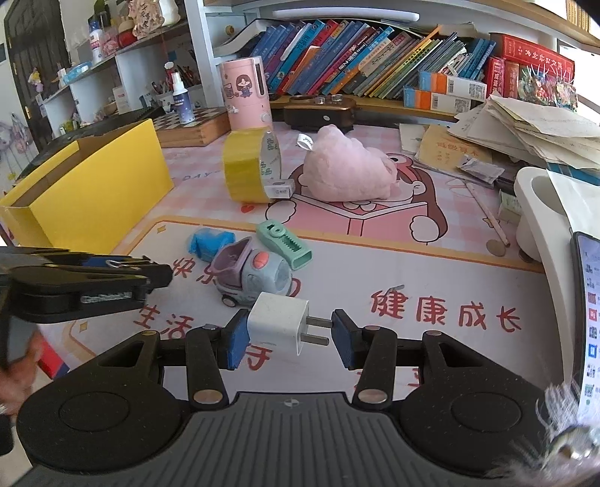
Depth estimate for the point at [364, 475], please. Reply in plain English.
=> 3.4 centimeters.
Camera-wise, the point at [491, 177] or the point at [416, 299], which is closer? Reply in plain English.
=> The point at [416, 299] is nearer the lens.
How far away does the point at [513, 128] sit from the point where this was shot? Reply in plain English.
=> Its depth is about 28.2 centimeters.
